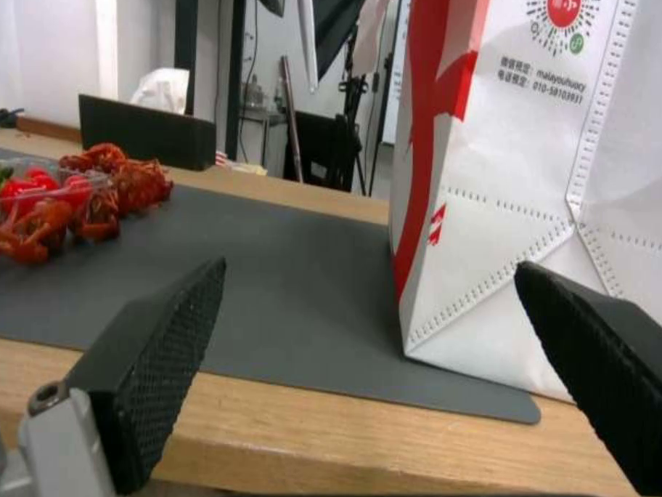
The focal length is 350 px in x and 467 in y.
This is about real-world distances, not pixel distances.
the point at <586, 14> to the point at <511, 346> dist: 15.3 cm
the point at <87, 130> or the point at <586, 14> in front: The point at <586, 14>
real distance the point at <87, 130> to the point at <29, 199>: 45.9 cm
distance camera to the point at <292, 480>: 16.7 cm
